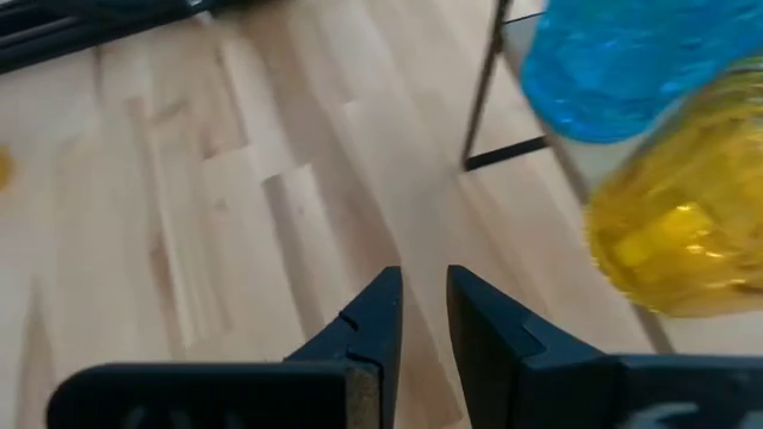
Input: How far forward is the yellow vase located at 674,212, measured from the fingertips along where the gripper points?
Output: 0.3 inches
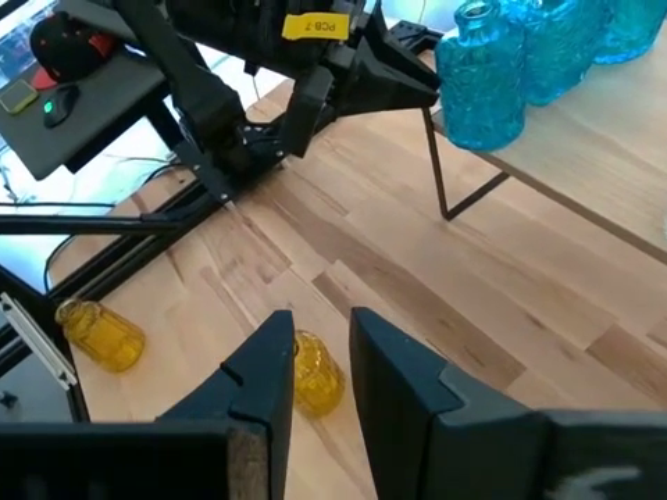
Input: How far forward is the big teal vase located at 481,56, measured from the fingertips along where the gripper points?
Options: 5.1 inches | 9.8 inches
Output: 9.8 inches
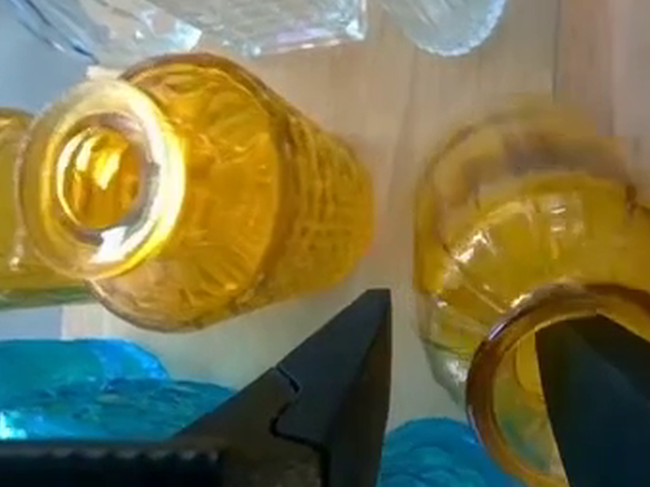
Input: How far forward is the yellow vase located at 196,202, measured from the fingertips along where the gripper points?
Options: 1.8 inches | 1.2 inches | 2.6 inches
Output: 1.2 inches
